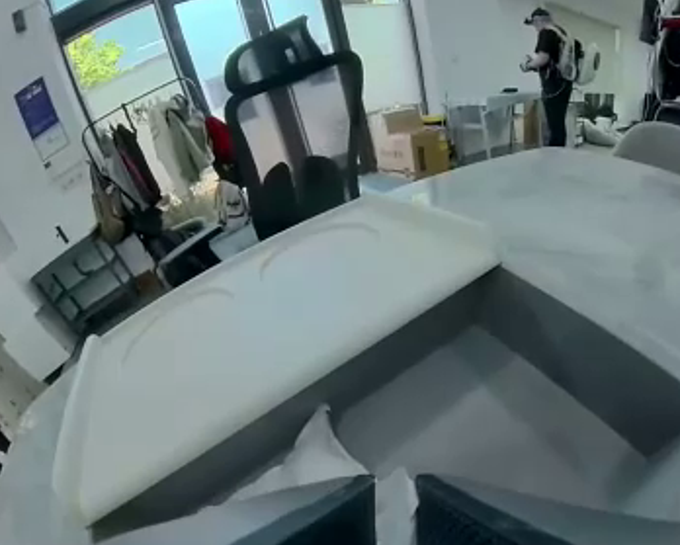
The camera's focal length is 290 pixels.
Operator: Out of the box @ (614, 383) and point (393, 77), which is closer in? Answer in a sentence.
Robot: In this photo, of the box @ (614, 383) and point (393, 77), the one closer to the camera is the box @ (614, 383).
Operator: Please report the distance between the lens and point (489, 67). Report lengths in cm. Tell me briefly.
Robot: The range from the camera to point (489, 67) is 327.5 cm.
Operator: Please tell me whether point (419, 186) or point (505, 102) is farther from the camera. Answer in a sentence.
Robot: Between point (419, 186) and point (505, 102), the greater distance from the camera belongs to point (505, 102).
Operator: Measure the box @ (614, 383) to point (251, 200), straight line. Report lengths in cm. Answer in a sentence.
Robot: A string stretched from the box @ (614, 383) to point (251, 200) would measure 110.6 cm.
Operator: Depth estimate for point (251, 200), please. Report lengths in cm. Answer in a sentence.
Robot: The estimated depth of point (251, 200) from the camera is 106.2 cm.
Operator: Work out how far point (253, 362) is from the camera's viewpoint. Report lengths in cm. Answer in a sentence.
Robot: Seen from the camera, point (253, 362) lies at a depth of 12.8 cm.
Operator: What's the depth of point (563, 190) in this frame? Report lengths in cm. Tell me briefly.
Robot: The camera sees point (563, 190) at a depth of 36.3 cm.
